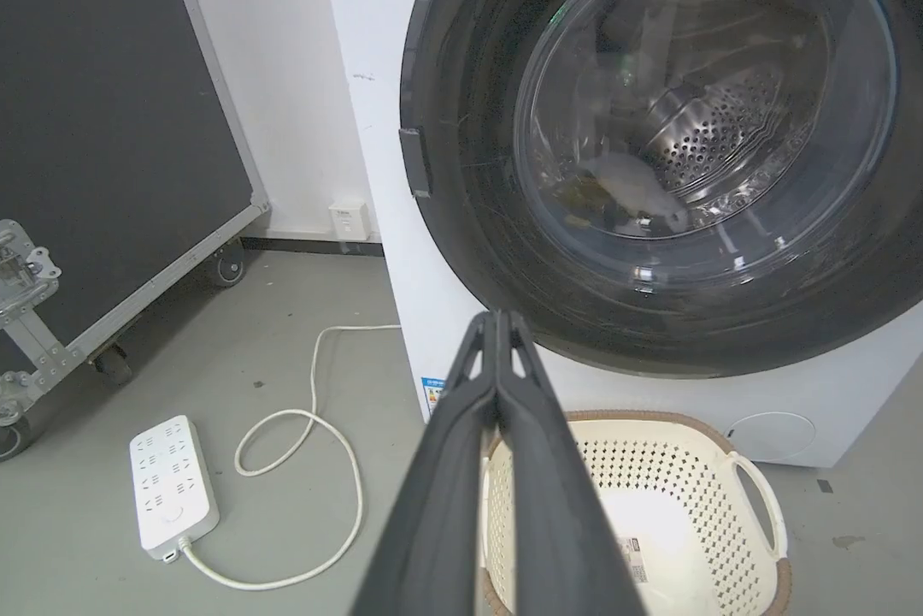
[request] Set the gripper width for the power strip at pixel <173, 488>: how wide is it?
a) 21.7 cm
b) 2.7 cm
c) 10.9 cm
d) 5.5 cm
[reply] c)
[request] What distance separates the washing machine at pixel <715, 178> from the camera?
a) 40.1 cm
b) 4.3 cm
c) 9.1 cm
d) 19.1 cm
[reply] a)
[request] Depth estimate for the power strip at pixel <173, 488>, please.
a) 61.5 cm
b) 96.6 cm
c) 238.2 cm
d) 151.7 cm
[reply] a)
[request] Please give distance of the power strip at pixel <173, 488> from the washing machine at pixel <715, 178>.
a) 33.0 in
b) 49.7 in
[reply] a)
